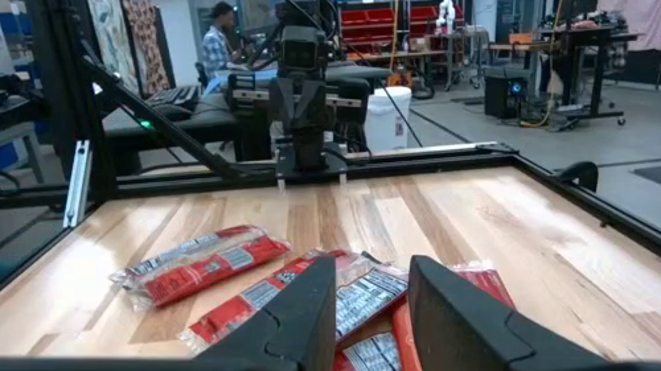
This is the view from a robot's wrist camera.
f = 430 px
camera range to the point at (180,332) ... 412mm
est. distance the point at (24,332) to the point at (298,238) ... 328mm
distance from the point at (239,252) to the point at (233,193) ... 294mm
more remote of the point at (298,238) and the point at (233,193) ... the point at (233,193)
